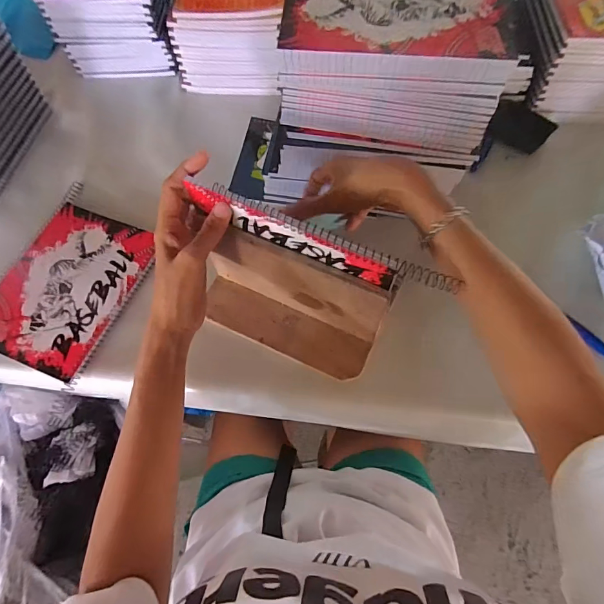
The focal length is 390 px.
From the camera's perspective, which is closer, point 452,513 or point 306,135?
point 306,135

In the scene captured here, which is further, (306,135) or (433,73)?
(306,135)

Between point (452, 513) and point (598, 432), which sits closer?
point (598, 432)

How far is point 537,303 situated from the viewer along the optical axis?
10.63 inches

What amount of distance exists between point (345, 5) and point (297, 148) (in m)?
0.131

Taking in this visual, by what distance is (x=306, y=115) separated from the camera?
396 millimetres

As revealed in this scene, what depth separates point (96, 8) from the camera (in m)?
0.533

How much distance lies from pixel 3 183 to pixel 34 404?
0.973 ft

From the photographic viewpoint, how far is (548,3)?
48.9 centimetres

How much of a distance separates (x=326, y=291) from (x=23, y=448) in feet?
1.443

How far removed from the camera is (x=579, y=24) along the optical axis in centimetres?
47.2

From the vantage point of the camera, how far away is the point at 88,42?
0.571 m

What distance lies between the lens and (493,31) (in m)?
0.335

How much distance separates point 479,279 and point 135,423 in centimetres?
29.7

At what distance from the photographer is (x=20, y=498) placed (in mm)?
469

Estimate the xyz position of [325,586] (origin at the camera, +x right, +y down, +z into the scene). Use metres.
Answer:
(0.016, 0.189, 0.262)

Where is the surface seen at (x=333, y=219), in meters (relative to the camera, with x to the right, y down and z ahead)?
(0.036, -0.092, 0.441)

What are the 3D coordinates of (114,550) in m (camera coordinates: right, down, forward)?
(-0.147, 0.195, 0.310)

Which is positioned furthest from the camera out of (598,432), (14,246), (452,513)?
(452,513)

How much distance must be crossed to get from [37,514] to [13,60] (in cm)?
57.0

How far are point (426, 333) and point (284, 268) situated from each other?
20.8 cm

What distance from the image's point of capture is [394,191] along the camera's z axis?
1.054 feet

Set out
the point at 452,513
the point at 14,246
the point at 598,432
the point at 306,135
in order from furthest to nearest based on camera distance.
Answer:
the point at 452,513, the point at 14,246, the point at 306,135, the point at 598,432
